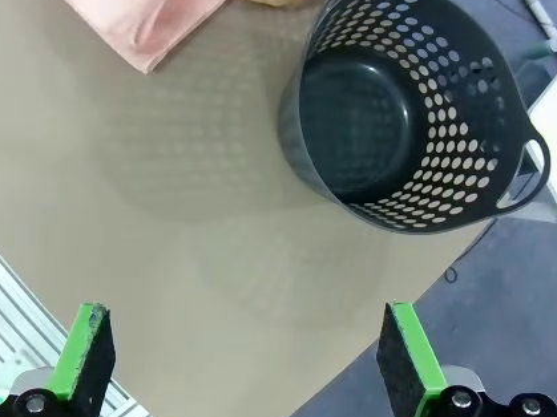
### Depth reading at pixel (246, 161)? Tell me briefly.
I'd say 60.2 cm.

### Is pixel (230, 221) at less than 100 cm from the camera? (Y/N)
Y

### From the camera, how far is pixel (469, 174)? Tell me briefly.
I'd estimate 56.7 cm.

### Estimate depth: pixel (351, 330). Tell me briefly.
Its depth is about 64.9 cm.

### Measure the straight-line distance from pixel (351, 330) to pixel (295, 12). Tell me briefly.
About 43.7 cm apart.

### Determine whether pixel (134, 340) is located at a distance greater than 40 cm from the camera. (Y/N)
Y

### What is the true 3D distance from pixel (214, 226) to pixel (246, 161)? Tell me briefly.
approx 9.1 cm

### What depth does the camera see pixel (295, 12) at? Tell me briefly.
I'd say 60.5 cm.

